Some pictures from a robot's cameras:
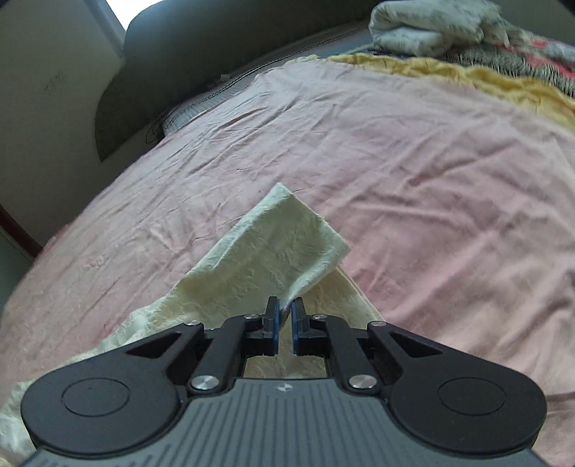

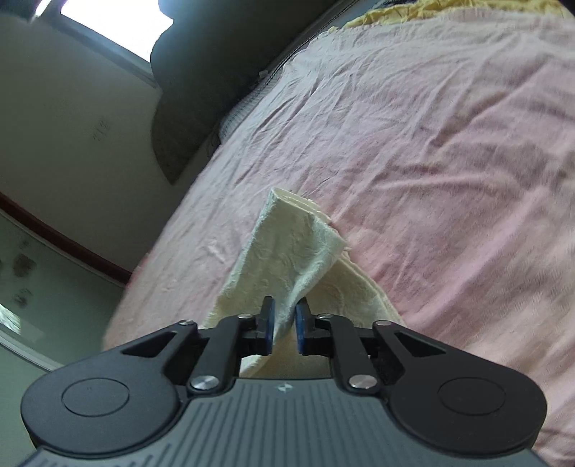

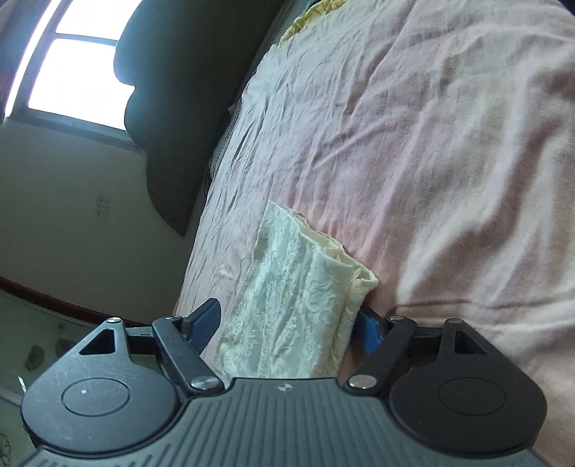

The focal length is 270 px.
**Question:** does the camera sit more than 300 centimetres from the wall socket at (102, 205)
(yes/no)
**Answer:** no

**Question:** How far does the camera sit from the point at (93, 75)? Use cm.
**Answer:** 97.0 centimetres

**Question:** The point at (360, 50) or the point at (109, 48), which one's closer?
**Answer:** the point at (360, 50)

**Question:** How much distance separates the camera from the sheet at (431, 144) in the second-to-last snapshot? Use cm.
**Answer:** 16.0 centimetres

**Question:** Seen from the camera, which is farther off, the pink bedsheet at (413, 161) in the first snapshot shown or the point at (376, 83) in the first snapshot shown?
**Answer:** the point at (376, 83) in the first snapshot shown

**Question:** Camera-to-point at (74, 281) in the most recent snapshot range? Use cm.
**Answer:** 131.2 centimetres

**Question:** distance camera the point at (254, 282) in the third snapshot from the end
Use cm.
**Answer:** 15.6 centimetres

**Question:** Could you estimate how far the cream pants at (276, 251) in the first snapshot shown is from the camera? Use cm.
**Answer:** 15.8 centimetres

